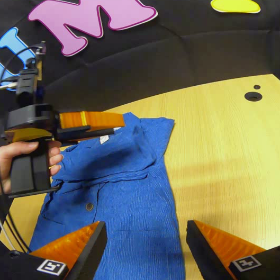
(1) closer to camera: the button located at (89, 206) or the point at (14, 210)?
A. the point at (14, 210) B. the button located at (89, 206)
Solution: B
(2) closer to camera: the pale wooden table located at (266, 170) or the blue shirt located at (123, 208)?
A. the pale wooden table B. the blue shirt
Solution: A
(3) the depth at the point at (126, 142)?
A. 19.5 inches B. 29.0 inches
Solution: A
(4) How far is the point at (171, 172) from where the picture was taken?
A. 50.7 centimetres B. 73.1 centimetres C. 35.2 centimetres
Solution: C
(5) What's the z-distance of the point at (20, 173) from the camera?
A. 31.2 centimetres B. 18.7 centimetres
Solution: B
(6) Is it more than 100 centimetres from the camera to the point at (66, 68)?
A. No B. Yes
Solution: A
